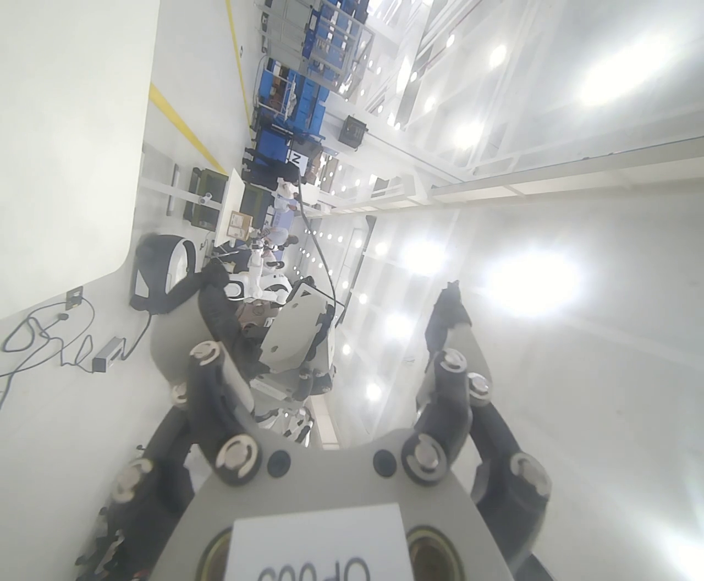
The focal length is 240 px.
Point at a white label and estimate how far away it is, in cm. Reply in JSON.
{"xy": [360, 543], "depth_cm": 4.6}
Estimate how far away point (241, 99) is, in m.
4.08
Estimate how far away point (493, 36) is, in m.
4.46
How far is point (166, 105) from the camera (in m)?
1.93
